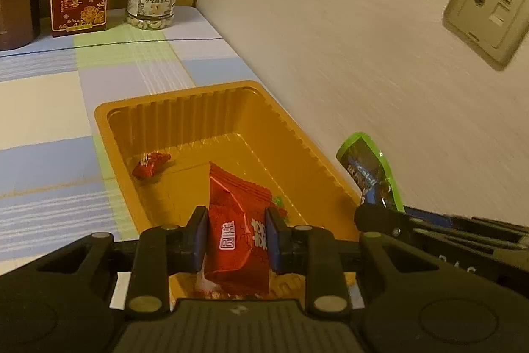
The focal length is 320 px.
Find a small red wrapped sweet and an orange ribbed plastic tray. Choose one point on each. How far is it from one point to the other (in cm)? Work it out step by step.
Small red wrapped sweet: at (150, 164), depth ≈ 33.1 cm
Orange ribbed plastic tray: at (179, 100), depth ≈ 35.5 cm
Gap in the image plane ≈ 7.6 cm
Depth gap = 35.5 - 33.1 = 2.4 cm
Straight-line distance = sqrt(gap in the image plane^2 + depth gap^2) = sqrt(7.6^2 + 2.4^2) = 8.0 cm
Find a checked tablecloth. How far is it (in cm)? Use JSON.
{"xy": [26, 106], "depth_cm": 36.7}
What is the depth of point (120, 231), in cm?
28.9
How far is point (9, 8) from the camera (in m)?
0.395
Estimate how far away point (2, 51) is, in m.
0.432
